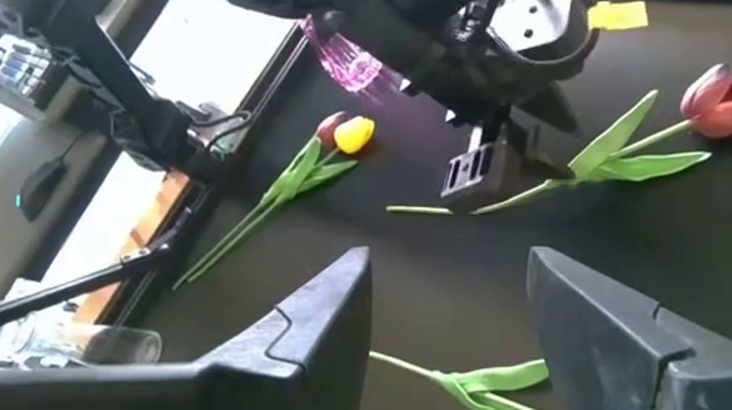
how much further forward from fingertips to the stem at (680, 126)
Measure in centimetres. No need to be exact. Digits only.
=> 27
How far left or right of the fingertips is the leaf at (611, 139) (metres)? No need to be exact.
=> 0.14 right
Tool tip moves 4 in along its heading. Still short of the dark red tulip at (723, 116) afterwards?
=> Yep
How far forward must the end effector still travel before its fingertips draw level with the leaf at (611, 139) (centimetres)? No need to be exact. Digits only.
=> 27
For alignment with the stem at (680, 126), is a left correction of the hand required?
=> Nope
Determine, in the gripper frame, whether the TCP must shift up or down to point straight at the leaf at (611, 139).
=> down
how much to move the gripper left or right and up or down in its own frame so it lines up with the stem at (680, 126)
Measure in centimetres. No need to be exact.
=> 19 right, then 3 down
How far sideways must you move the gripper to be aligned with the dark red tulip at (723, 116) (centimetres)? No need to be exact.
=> 21 right
